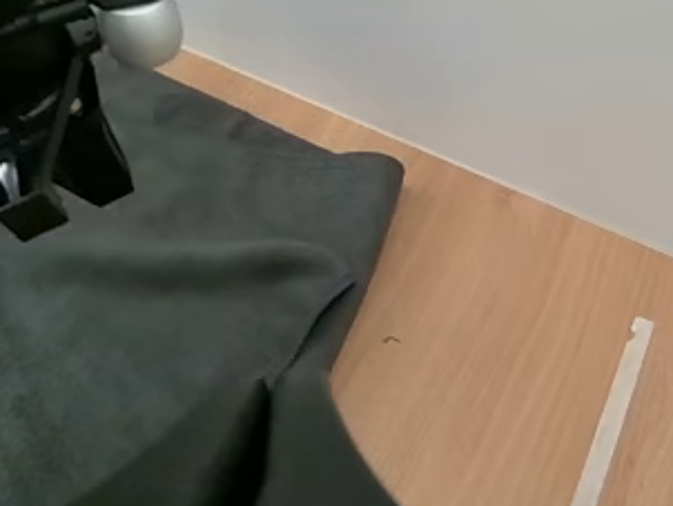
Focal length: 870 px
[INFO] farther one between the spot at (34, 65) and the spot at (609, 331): the spot at (609, 331)
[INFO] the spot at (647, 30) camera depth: 445 mm
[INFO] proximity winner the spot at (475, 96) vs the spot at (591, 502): the spot at (591, 502)
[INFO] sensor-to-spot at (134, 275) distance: 510 mm
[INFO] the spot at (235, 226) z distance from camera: 538 mm
